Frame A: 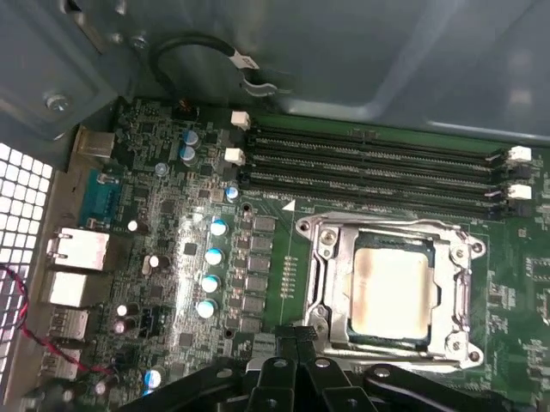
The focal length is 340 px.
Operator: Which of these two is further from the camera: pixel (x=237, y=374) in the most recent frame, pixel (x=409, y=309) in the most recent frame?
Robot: pixel (x=409, y=309) in the most recent frame
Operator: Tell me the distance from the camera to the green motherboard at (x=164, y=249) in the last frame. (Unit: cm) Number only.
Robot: 18.5
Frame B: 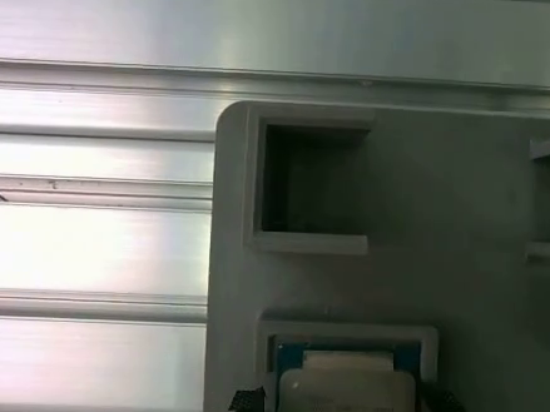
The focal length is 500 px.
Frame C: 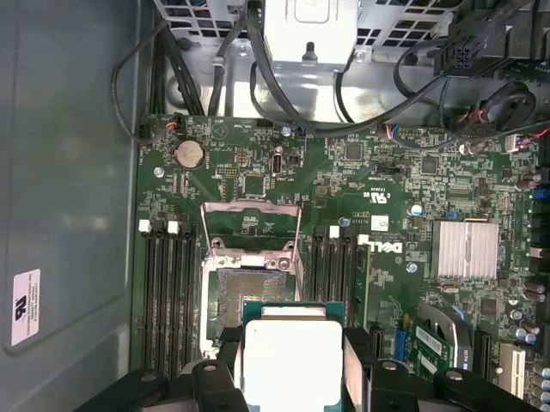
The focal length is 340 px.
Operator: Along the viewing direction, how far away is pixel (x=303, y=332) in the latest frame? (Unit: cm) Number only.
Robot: 14.0
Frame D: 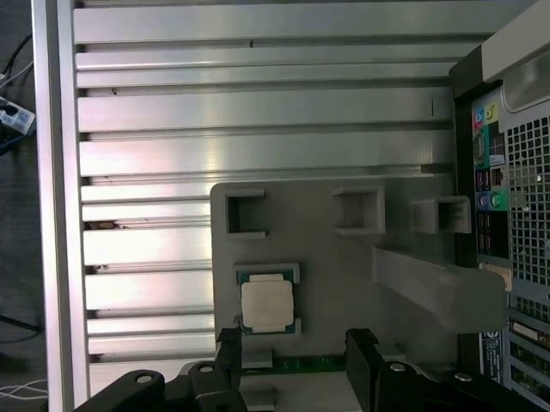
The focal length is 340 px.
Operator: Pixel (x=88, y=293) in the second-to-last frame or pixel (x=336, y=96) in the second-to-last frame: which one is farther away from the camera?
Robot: pixel (x=336, y=96) in the second-to-last frame
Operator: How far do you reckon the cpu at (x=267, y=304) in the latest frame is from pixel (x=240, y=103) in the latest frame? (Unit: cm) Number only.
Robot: 17.8
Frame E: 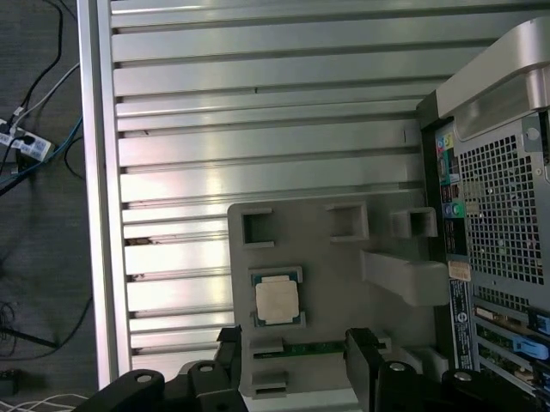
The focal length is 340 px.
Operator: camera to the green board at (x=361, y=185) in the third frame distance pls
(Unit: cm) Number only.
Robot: 26.1
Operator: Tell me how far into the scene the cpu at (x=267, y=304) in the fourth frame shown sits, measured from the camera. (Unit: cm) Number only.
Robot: 28.4
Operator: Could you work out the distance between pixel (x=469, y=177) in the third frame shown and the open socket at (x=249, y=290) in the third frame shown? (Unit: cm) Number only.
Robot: 19.1
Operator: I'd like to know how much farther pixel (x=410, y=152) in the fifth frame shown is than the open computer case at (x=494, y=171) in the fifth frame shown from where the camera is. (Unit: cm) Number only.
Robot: 10.7
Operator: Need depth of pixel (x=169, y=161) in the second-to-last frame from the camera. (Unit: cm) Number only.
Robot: 30.3
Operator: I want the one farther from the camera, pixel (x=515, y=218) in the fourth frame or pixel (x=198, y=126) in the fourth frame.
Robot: pixel (x=198, y=126) in the fourth frame
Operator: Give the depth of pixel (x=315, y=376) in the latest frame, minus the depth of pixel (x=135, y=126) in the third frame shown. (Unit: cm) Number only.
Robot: 11.0
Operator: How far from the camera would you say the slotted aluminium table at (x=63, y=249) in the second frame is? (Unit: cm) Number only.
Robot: 17.7
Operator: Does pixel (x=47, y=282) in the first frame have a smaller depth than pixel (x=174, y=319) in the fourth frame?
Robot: yep
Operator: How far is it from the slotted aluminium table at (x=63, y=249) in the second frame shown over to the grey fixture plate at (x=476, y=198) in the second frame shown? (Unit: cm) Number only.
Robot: 14.4
